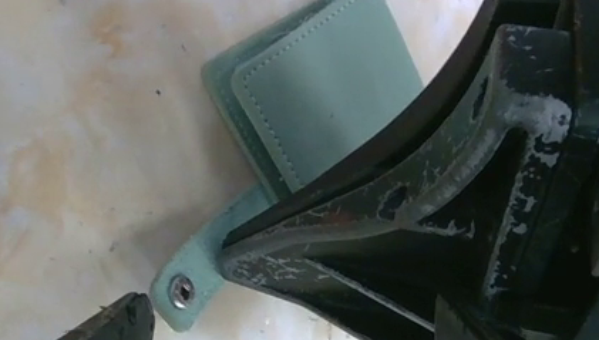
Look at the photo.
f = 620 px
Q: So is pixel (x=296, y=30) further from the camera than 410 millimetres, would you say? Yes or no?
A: no
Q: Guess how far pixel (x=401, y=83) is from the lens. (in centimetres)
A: 23.1 centimetres
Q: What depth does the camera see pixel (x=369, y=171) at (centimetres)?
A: 15.2 centimetres
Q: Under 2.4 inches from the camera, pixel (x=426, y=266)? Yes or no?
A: no
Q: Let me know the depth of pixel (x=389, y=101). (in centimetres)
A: 22.7 centimetres
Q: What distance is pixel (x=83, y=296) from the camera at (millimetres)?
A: 171 millimetres
